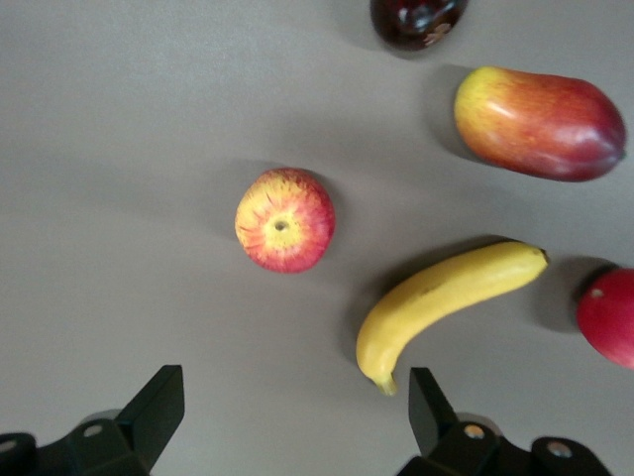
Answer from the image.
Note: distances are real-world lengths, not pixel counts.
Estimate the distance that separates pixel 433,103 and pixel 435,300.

About 15.4 centimeters

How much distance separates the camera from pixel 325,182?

About 31.6 centimeters

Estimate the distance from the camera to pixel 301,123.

About 30.0 centimeters

